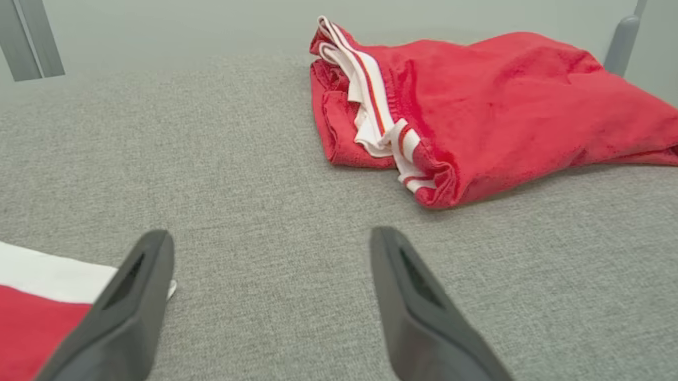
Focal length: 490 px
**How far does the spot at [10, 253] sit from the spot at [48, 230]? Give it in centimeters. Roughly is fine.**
3 centimeters

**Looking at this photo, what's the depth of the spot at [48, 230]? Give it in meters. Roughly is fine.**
0.23 meters

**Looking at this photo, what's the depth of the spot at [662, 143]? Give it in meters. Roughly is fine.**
0.31 meters

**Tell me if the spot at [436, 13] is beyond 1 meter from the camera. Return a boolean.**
false

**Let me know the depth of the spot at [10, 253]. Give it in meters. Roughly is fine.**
0.21 meters

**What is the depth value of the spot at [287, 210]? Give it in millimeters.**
258 millimeters

